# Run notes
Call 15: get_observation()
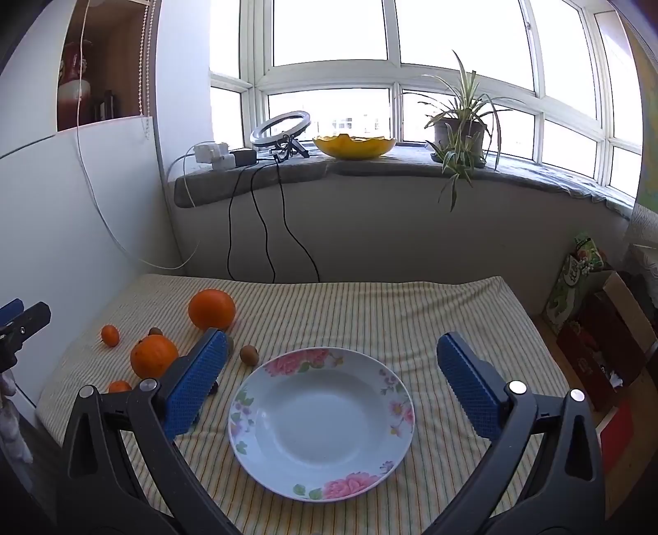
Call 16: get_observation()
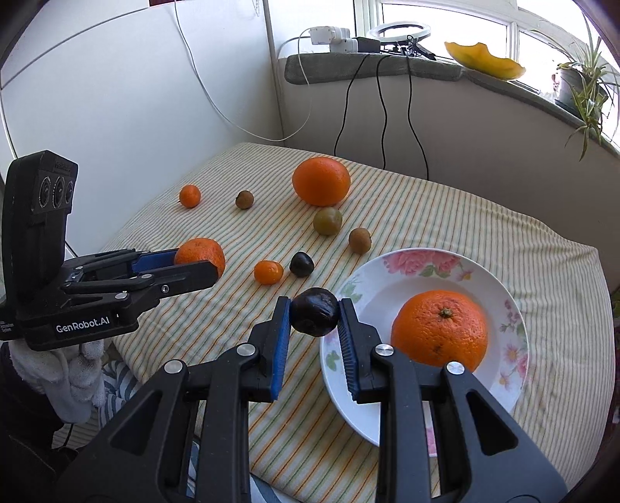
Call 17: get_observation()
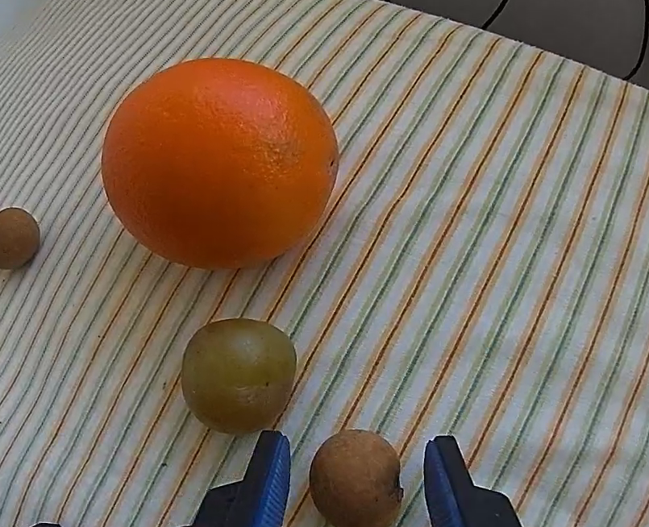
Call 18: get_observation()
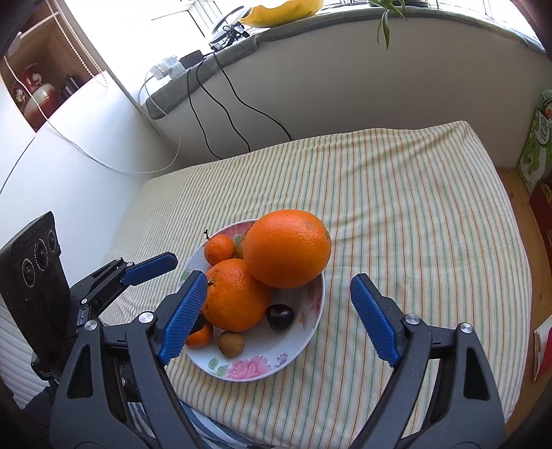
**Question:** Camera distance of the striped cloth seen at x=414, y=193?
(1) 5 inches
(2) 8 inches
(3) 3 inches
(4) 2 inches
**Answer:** 2

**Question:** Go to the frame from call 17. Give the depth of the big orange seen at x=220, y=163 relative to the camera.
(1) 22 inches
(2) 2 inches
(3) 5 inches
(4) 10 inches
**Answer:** 3

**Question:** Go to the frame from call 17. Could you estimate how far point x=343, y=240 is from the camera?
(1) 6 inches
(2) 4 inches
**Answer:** 1

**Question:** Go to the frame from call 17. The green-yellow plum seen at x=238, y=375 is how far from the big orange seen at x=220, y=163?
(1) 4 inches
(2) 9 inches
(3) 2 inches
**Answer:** 3

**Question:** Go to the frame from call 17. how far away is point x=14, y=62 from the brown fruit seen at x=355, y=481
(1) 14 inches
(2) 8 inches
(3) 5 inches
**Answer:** 1

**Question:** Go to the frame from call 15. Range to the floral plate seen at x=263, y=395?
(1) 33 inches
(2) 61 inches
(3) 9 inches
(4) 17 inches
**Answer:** 3

